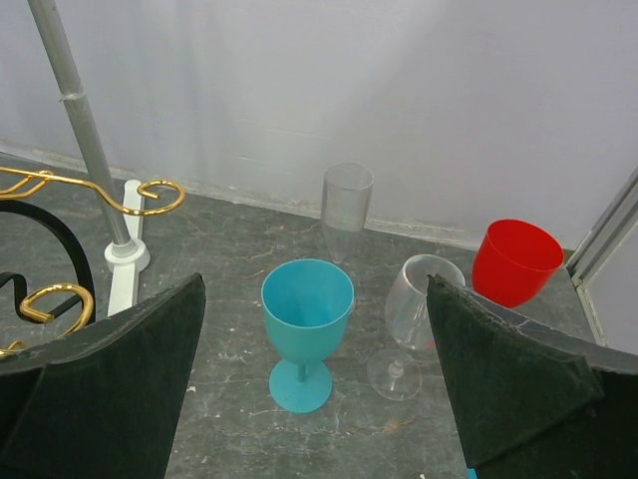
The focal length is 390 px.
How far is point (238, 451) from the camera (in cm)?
39.9
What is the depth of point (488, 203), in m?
0.633
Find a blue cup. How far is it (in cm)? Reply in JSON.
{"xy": [306, 293], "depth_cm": 40.2}
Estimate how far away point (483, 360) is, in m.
0.098
